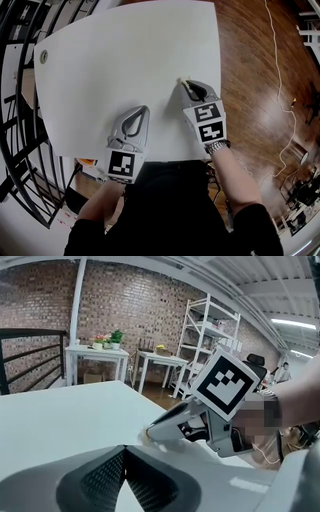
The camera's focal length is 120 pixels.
Please tell me the depth of the tissue at <145, 436> as seen from the camera.

0.24 metres

Please tell me the depth of the spot at <119, 355> as seen from the camera.

1.45 metres

Please tell me the depth of the spot at <22, 338> as seen from the camera.

1.26 metres

Please tell me the depth of the spot at <201, 314> as seen from the camera.

2.71 metres

Please tell me the depth of the spot at <173, 327> as seen from the camera.

2.57 metres

Please tell me the depth of the spot at <72, 313> as seen from the camera.

1.49 metres

the spot at <102, 287> further than 1 metre from cam

yes

Give me the range from the camera to the spot at <132, 325>.

2.18 metres

